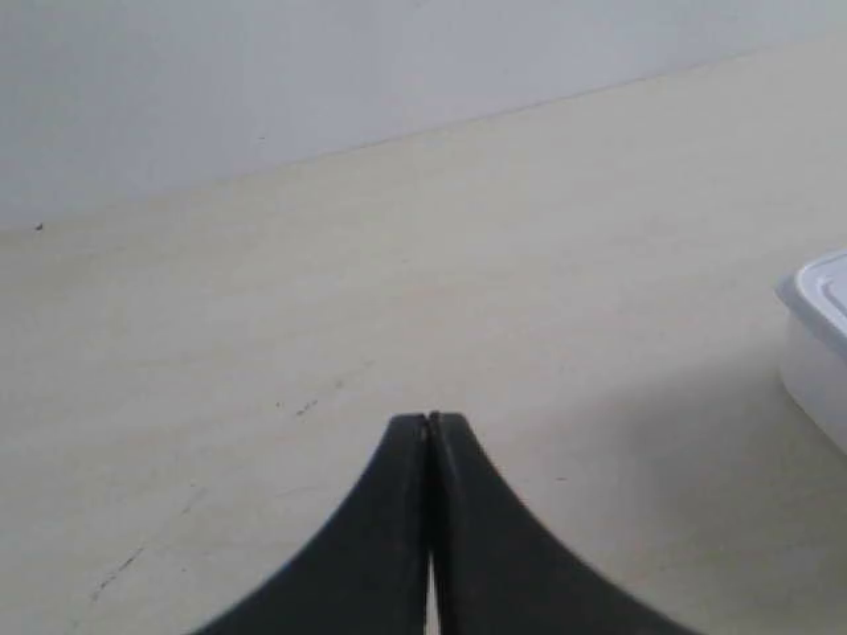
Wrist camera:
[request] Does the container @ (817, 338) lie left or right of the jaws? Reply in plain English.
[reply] Right, that's it.
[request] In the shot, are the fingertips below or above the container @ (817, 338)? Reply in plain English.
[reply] In the shot, the fingertips are below the container @ (817, 338).
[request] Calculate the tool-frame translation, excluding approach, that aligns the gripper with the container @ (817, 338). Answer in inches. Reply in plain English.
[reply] Go 6.7 inches right and 1.9 inches down.
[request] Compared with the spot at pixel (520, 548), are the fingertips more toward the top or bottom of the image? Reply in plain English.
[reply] The fingertips are closer to the top edge than the spot at pixel (520, 548).
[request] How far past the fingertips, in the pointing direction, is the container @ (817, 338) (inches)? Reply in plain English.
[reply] The container @ (817, 338) is 6.3 inches ahead.
